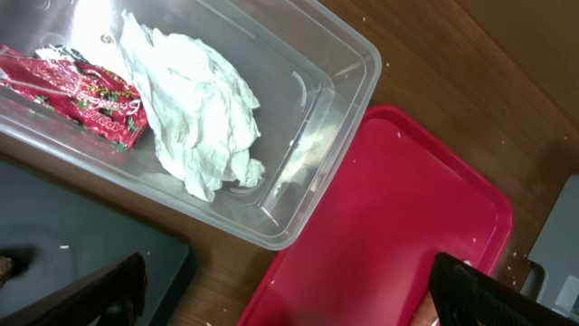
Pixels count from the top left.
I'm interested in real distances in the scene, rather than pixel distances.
Q: distance between the point at <59, 100> and the point at <468, 144>?
477 millimetres
Estimate the distance that separates the point at <182, 34> and the point at <100, 144>.
123 millimetres
Compare the depth of the point at <468, 144> and the point at <153, 256>. Which is farther?
the point at <468, 144>
Which one is less deep in the scene, the point at <182, 34> or the point at <387, 241>?
the point at <182, 34>
Where along the depth axis is the point at <74, 23>, counting from the camera?
262 millimetres
If I drew a straight line from the point at <387, 241> to the point at <74, 23>, how long would it be?
408 millimetres
